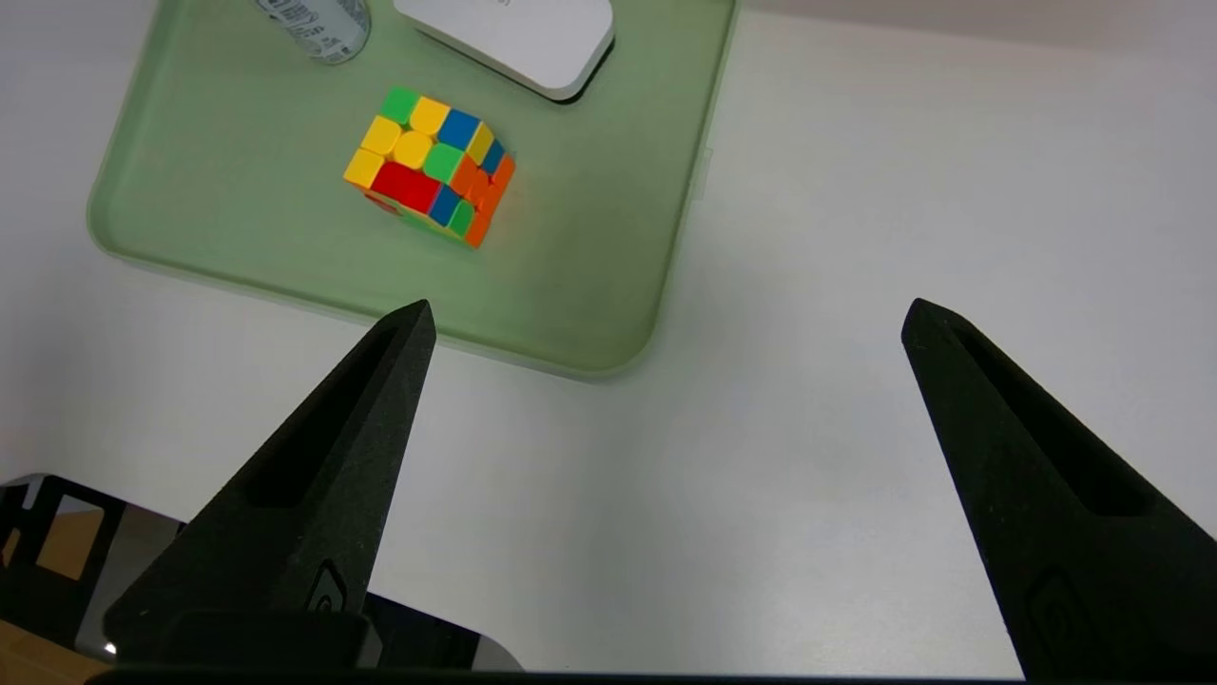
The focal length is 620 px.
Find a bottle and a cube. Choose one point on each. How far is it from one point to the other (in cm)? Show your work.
Bottle: pixel (331, 39), depth: about 36.6 cm
Cube: pixel (433, 165), depth: about 30.1 cm
Difference across the image: about 12.5 cm
Depth difference = 36.6 - 30.1 = 6.5 cm
Total distance = sqrt(difference across the image^2 + depth difference^2) = sqrt(12.5^2 + 6.5^2) = 14.1 cm
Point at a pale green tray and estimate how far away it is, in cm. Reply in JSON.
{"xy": [222, 203], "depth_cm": 38.9}
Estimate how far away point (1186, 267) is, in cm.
28.7
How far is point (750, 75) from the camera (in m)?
0.340
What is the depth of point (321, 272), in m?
0.367
